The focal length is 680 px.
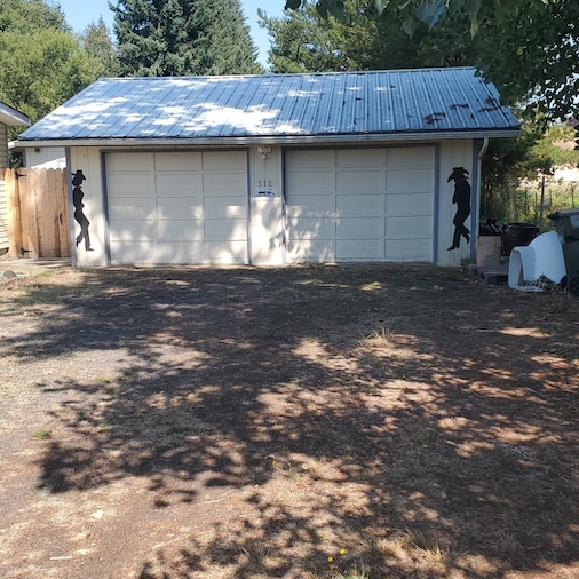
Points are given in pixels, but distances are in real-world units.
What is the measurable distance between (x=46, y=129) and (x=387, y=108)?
21.3 feet

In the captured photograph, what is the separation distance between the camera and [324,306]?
29.4 feet

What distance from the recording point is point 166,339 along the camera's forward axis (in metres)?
7.28

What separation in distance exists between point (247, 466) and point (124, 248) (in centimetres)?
989

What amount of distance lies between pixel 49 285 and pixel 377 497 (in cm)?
871

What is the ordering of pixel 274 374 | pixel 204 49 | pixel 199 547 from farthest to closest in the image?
pixel 204 49, pixel 274 374, pixel 199 547

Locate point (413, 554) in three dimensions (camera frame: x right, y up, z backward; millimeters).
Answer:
(554, -1184, -3070)

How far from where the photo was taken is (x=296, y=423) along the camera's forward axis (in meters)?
4.68

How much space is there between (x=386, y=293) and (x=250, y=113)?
5.48 meters

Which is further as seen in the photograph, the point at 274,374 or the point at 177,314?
the point at 177,314

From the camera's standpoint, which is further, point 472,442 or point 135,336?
point 135,336

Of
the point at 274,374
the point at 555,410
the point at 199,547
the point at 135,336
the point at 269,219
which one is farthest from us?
the point at 269,219

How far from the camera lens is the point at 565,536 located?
3194 millimetres

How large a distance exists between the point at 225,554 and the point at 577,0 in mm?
7243

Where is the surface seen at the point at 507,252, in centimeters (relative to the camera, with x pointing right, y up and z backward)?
(385, 66, -1218)

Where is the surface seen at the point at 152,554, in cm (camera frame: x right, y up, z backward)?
(-62, -121, -310)

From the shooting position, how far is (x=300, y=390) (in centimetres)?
540

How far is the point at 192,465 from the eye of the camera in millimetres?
4057

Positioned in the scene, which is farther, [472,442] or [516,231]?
[516,231]

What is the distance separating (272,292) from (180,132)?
4.16 metres

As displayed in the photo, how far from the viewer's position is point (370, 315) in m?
8.35

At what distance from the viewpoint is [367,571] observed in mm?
2937

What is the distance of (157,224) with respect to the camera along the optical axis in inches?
518
